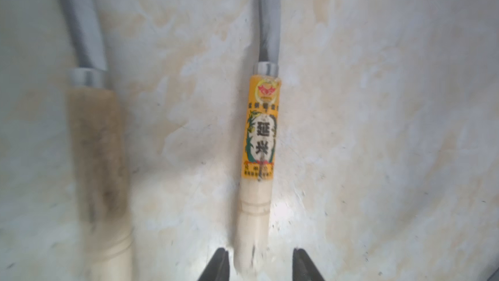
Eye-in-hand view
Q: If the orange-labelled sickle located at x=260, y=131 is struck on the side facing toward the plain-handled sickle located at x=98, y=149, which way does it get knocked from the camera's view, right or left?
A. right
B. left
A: A
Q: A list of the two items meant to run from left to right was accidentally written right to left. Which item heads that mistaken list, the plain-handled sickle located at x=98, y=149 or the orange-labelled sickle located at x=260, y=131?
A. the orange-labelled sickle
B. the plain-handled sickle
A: A
